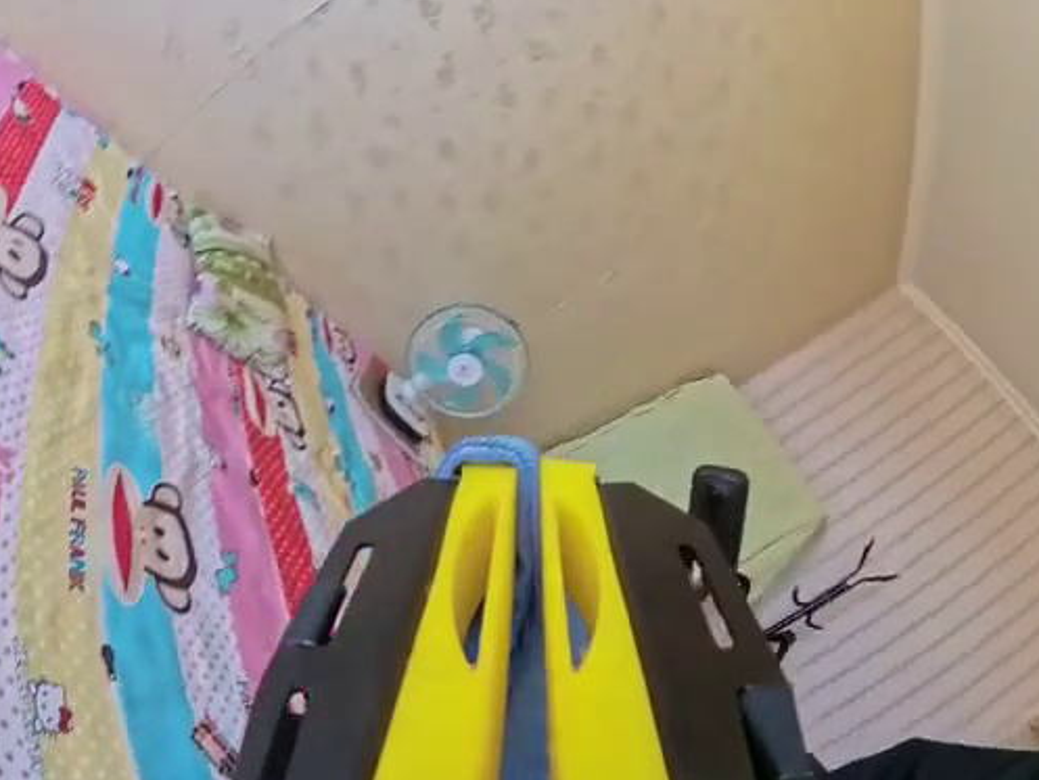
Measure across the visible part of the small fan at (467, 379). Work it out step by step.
Real size ≈ 33.7 cm
Opposite edges: (411, 343), (506, 404)
Size in the image = √((506 − 411)² + (404 − 343)²) = 113 px
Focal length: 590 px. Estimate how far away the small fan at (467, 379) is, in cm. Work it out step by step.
Depth = focal length × real size ÷ size in the image = 590 × 33.7 ÷ 113 = 176.0 cm
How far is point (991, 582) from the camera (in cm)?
217.3
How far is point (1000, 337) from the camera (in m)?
2.39
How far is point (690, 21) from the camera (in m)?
1.37
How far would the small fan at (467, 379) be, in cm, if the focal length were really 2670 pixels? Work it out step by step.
Depth = focal length × real size ÷ size in the image = 2670 × 33.7 ÷ 113 = 796.3 cm
